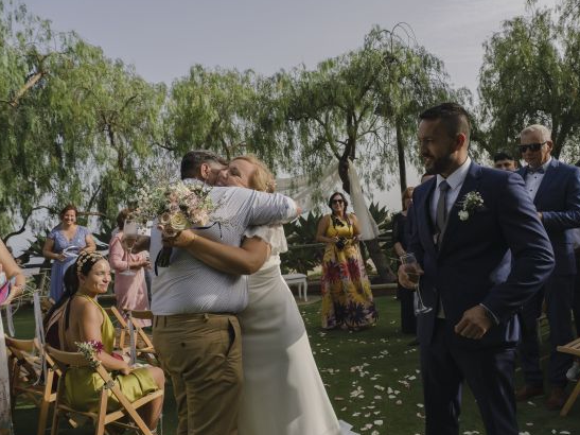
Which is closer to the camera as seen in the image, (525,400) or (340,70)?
(525,400)

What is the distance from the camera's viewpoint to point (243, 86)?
19.9 m

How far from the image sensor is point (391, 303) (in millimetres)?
11268

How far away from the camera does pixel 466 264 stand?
8.98ft

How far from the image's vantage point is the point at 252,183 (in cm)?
321

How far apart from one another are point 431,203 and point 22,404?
5404 millimetres

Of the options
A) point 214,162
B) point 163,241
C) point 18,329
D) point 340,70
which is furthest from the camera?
point 340,70

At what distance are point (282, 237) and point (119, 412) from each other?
2004 millimetres

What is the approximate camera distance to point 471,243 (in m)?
2.73

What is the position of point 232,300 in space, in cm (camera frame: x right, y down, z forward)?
(-29, 42, 283)

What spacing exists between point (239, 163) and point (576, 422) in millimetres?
3445

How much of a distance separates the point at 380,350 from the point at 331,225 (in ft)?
7.80

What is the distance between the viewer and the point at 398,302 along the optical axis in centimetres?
1123

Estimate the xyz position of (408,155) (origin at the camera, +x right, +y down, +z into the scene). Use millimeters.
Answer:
(3646, -1904, 17042)

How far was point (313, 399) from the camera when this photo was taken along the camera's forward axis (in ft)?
11.4

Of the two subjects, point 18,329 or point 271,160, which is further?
point 271,160

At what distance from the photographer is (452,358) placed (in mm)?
2896

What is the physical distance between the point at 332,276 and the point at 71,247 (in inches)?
170

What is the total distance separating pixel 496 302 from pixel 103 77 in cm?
1718

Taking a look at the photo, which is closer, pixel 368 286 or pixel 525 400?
pixel 525 400

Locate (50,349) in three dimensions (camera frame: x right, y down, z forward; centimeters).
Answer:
(-172, 95, 404)

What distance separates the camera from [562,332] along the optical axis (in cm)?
474

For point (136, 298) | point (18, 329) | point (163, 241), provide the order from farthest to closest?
point (18, 329), point (136, 298), point (163, 241)
